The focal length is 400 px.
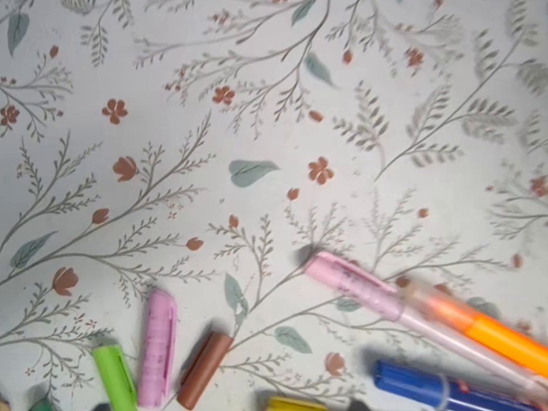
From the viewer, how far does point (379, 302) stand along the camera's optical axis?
236 mm

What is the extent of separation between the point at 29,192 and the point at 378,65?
25.0 cm

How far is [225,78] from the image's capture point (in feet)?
0.893

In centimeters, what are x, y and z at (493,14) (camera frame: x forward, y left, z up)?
(31.1, -15.9, 13.2)

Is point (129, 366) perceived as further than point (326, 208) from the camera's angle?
No

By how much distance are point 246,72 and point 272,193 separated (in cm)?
8.4

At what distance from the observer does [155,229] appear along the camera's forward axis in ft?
0.790

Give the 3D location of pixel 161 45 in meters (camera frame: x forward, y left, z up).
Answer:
(0.272, 0.081, 0.107)

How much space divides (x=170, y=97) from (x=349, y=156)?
12.6cm

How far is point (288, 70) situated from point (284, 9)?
4.8 centimetres

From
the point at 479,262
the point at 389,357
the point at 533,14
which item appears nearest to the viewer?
the point at 389,357

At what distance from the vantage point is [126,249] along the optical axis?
23.6 centimetres

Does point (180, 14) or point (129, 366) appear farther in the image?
point (180, 14)

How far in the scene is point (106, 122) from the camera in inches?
9.97

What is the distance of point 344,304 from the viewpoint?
24.5 cm

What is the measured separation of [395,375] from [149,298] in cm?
14.3

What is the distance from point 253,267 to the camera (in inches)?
9.58

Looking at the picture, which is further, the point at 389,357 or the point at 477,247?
the point at 477,247

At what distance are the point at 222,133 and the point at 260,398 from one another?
153 millimetres

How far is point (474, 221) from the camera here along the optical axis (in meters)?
0.269

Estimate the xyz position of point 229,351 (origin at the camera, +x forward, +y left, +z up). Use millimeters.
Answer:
(230, 27, -79)

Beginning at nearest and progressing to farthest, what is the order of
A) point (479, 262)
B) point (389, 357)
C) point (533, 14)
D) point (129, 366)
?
point (129, 366) < point (389, 357) < point (479, 262) < point (533, 14)

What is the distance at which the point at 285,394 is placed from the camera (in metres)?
0.229
